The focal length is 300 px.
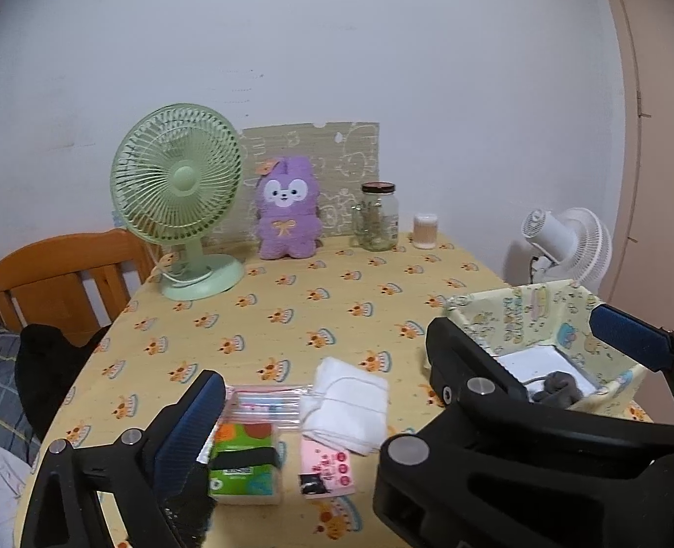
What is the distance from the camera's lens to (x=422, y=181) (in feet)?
2.343

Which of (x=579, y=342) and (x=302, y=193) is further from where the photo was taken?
(x=302, y=193)

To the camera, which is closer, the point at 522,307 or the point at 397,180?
the point at 522,307

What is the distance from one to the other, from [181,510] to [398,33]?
88.5cm

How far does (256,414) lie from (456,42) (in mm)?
876

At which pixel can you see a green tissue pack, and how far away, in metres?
(243, 466), 0.191 metres

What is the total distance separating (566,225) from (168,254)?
1075mm

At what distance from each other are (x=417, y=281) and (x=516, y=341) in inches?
9.21

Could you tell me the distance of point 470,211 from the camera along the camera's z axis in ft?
2.514

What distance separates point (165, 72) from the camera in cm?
49.6

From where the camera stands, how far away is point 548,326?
11.61 inches

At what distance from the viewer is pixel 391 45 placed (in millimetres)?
558

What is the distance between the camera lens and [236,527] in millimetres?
159

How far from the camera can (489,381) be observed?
0.214 ft

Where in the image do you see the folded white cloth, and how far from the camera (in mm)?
(349, 404), 235 mm

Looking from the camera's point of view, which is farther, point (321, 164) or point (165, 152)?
point (321, 164)

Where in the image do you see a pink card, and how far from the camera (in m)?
(326,472), 0.201 m

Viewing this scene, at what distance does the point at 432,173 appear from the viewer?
2.325 ft

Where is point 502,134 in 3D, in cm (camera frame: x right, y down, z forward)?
(45.3, -39.2, 68.4)

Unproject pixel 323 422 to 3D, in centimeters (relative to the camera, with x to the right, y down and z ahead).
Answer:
(-1.1, 11.5, 21.6)

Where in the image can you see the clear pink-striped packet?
(262, 398)
